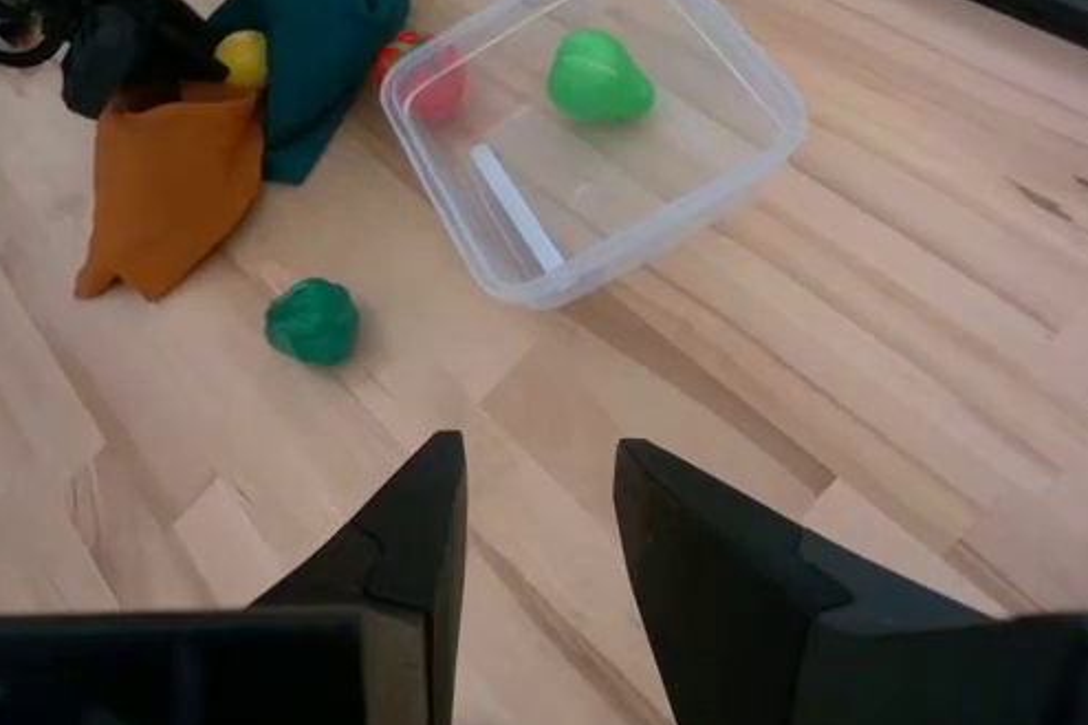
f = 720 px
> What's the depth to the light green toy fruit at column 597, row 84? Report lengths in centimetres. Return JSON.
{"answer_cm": 39.0}
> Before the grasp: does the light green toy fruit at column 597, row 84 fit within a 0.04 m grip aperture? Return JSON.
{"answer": false}
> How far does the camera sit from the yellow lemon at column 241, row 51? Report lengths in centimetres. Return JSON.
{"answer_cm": 49.0}
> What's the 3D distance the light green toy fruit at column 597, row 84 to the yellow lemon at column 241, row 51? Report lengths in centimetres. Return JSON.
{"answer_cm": 25.5}
